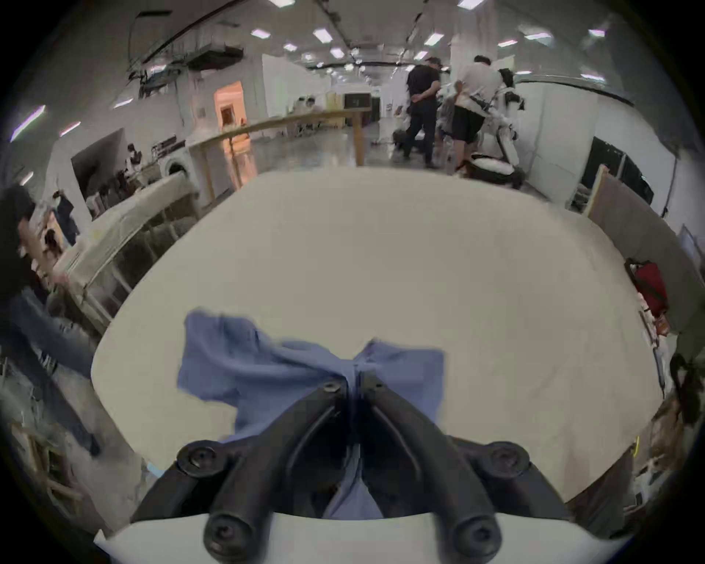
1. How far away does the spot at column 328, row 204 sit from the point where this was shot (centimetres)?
61.9
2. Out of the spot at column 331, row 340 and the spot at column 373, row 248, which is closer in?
spot at column 331, row 340
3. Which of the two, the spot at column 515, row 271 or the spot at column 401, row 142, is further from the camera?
spot at column 401, row 142
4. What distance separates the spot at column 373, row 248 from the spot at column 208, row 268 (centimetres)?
40.3
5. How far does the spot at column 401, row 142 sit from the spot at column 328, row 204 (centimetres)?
321.7
